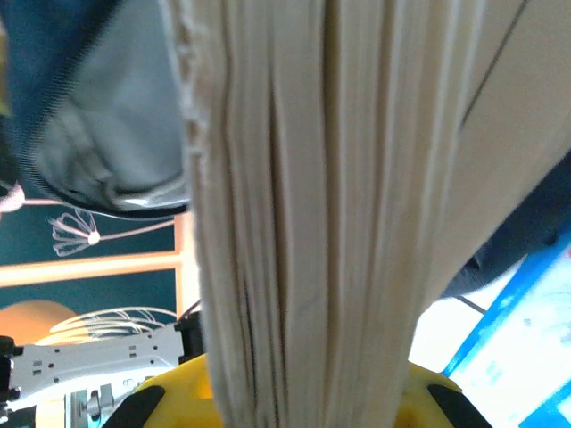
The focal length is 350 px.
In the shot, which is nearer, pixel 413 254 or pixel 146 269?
pixel 413 254

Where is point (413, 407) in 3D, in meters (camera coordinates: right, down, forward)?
(0.021, 0.030, 0.056)

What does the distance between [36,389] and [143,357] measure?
119mm

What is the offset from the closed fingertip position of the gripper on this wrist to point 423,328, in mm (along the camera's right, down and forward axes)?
(105, 51, 178)

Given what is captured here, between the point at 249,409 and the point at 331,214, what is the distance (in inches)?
1.35

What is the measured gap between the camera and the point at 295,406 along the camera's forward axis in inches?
2.37

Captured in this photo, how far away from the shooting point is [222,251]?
57 mm

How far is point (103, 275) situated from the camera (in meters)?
0.742

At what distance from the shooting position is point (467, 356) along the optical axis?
0.235 metres

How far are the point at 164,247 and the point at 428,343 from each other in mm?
661

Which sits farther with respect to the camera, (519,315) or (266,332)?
(519,315)

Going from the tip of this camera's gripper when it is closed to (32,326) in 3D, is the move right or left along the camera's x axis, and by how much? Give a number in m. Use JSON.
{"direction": "left", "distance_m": 0.492}

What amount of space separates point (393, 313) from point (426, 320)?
0.231 meters

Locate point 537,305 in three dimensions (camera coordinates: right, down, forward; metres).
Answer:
(0.138, 0.048, 0.190)

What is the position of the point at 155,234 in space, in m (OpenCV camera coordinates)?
(-0.288, 0.036, 0.783)

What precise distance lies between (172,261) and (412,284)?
816 millimetres

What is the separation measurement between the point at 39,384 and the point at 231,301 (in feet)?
1.591

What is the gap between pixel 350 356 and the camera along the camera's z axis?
6.1cm

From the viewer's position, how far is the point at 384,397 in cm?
5.8

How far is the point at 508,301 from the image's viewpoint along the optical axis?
0.674 ft

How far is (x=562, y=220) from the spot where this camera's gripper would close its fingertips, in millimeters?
161

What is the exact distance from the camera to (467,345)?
234mm

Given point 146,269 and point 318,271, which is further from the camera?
point 146,269

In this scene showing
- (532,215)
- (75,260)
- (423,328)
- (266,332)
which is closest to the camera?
(266,332)

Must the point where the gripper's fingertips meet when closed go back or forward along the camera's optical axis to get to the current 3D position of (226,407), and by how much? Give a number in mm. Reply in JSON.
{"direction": "back", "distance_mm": 36}

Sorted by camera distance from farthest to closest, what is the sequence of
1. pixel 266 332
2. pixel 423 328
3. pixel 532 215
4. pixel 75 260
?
pixel 75 260 → pixel 423 328 → pixel 532 215 → pixel 266 332

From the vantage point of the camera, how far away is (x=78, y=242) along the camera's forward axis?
706 mm
